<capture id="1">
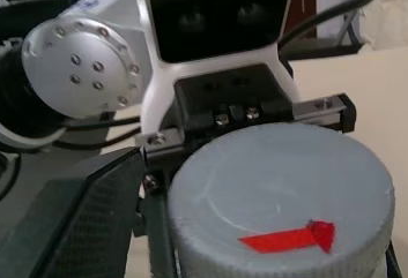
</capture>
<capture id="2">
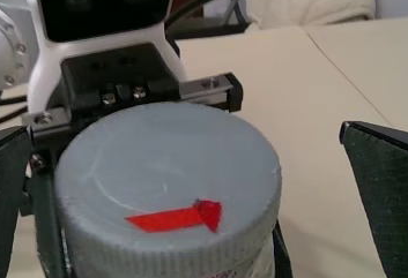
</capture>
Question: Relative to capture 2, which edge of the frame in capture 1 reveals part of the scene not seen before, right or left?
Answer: left

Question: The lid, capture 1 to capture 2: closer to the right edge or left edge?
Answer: left edge

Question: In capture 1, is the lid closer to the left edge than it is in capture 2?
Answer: no

